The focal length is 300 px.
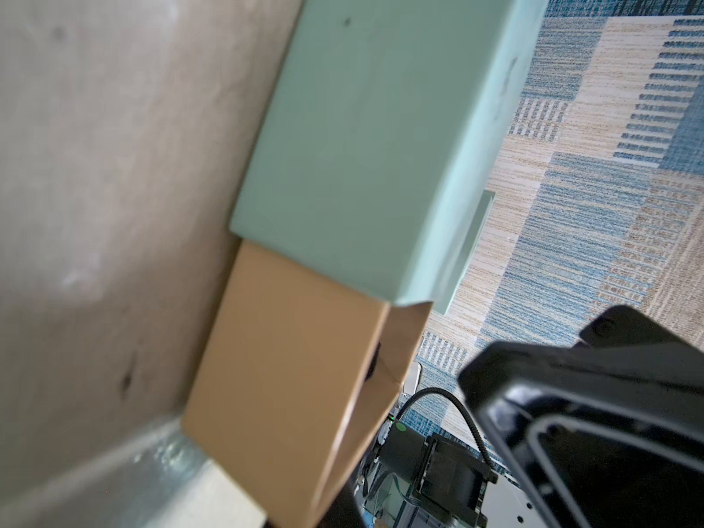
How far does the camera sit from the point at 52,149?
2.8 centimetres

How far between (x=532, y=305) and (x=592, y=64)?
40.7 centimetres

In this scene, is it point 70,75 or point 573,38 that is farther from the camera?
point 573,38

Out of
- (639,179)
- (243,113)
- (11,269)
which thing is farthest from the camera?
(639,179)

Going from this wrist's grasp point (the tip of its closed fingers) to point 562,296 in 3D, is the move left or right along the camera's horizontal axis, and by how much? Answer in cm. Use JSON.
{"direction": "right", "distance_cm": 40.2}

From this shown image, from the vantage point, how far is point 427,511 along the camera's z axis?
37.7 cm

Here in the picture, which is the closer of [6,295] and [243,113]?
[6,295]

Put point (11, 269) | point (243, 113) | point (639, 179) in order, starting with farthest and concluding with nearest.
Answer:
point (639, 179), point (243, 113), point (11, 269)

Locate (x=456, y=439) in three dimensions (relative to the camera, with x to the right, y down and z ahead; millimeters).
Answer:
(232, 375, 722)

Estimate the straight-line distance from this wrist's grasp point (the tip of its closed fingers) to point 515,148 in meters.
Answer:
0.661

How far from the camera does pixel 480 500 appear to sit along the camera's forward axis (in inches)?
2.64

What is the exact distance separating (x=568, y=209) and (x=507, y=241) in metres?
0.108

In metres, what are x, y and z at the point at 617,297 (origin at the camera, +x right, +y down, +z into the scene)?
(0.453, 0.054, 0.577)

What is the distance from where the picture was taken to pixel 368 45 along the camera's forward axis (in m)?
0.047

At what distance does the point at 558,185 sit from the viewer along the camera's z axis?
595 millimetres

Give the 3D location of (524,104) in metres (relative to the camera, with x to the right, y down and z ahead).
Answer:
(0.319, -0.283, 0.594)

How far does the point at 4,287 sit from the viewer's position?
0.027m

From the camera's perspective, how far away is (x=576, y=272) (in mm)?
600

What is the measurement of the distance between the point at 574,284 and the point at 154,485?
0.703 m

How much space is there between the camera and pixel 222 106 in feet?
0.142

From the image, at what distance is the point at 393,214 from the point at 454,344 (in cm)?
71.9

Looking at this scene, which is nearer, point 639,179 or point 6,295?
point 6,295

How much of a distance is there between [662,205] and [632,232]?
0.052m

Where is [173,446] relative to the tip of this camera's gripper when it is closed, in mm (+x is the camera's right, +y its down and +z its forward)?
(-27, -11, -35)

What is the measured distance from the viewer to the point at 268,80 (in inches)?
1.95

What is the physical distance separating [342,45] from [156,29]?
0.091ft

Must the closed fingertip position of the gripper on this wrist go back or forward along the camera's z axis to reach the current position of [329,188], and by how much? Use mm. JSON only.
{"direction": "back", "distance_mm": 49}
